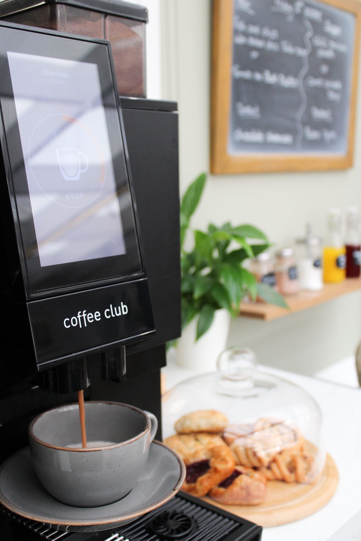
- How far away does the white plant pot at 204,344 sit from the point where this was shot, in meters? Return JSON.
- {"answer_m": 1.728}
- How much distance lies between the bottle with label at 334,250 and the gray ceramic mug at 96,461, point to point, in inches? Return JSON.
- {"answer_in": 65.1}
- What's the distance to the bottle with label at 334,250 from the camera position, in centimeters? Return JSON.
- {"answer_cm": 241.5}
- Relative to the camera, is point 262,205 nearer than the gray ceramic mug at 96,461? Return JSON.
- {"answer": false}
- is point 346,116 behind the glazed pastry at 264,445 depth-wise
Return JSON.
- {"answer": true}
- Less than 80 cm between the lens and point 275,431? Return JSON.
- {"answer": false}
